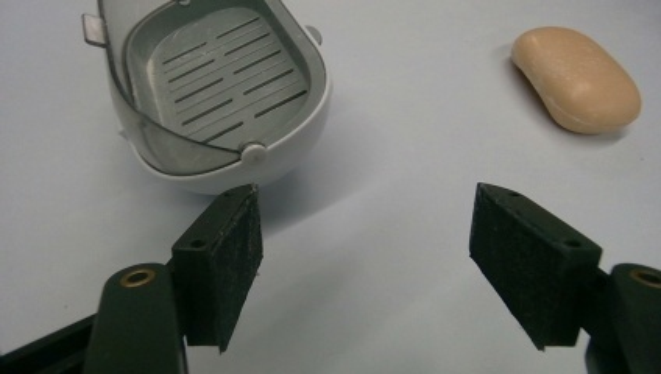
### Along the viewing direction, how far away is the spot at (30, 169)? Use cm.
about 17.1 cm

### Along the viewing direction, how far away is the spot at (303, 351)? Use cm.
about 13.0 cm

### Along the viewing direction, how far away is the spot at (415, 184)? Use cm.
about 17.8 cm

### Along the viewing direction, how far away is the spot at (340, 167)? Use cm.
about 18.2 cm

